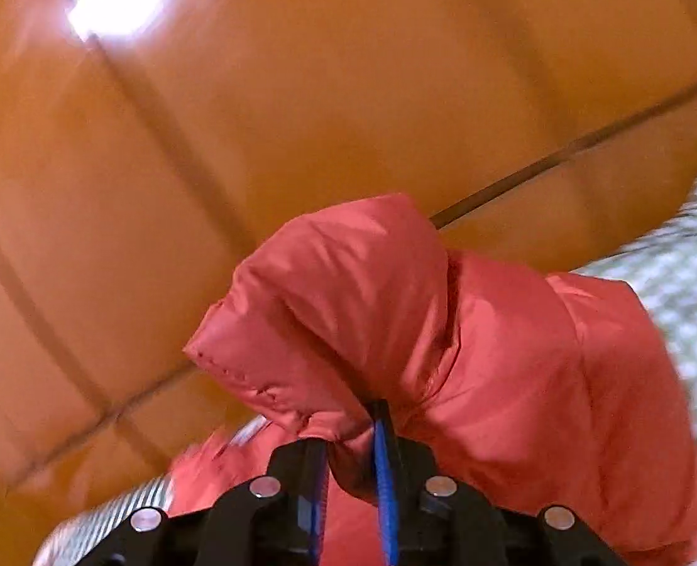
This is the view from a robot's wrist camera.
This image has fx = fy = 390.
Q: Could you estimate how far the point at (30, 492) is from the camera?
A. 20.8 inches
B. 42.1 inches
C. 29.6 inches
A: A. 20.8 inches
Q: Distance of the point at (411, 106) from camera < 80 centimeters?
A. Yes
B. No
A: A. Yes
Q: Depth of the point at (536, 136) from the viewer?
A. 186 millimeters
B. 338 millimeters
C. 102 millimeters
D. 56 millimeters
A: B. 338 millimeters
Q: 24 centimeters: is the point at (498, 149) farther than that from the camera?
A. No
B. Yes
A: B. Yes
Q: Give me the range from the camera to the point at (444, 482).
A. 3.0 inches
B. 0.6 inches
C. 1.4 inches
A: A. 3.0 inches
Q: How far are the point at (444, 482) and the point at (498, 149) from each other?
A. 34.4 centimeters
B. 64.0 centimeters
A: A. 34.4 centimeters
